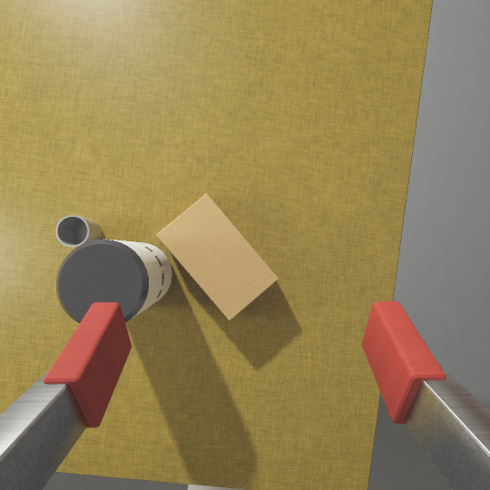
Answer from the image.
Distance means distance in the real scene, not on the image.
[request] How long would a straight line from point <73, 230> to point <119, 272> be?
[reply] 5.5 inches
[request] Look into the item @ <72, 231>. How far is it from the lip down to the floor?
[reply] 1.2 inches
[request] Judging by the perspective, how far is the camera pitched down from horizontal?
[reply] 87°
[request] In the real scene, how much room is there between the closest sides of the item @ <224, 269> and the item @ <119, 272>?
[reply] 0.4 inches
